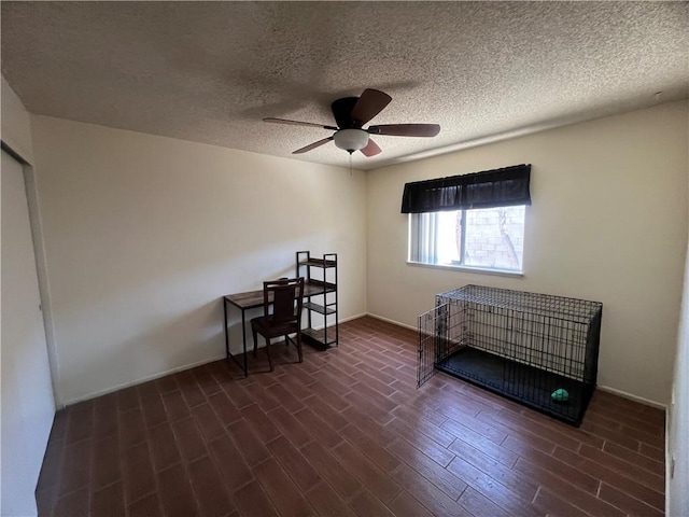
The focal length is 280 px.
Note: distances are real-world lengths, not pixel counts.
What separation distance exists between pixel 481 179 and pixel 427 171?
0.79 metres

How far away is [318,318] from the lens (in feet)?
14.0

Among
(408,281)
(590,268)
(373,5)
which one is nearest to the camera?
(373,5)

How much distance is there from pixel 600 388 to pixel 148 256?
14.9 feet

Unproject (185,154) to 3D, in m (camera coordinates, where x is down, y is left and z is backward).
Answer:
(-1.10, 1.68, -2.98)

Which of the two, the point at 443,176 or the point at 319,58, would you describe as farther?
the point at 443,176

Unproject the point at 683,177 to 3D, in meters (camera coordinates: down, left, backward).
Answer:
(-0.62, -2.59, -2.16)

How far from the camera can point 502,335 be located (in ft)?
10.5

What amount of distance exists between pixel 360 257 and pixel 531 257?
2.49 m

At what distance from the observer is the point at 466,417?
90.0 inches

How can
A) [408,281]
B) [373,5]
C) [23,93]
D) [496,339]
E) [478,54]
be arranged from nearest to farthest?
[373,5] → [478,54] → [23,93] → [496,339] → [408,281]

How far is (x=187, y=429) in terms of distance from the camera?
2195 mm

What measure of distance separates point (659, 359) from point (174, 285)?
14.8 feet

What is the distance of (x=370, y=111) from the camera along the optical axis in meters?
1.90

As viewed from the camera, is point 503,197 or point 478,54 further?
point 503,197

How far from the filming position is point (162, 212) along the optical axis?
2.88 metres

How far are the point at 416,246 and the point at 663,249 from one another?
2.45 m

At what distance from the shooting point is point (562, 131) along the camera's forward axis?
2.70 meters

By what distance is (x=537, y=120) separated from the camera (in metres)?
2.55

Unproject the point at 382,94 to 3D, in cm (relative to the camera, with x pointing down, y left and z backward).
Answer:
(-96, -22, -165)

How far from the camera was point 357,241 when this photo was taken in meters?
4.73

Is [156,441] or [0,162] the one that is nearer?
[0,162]

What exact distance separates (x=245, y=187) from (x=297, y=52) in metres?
2.11
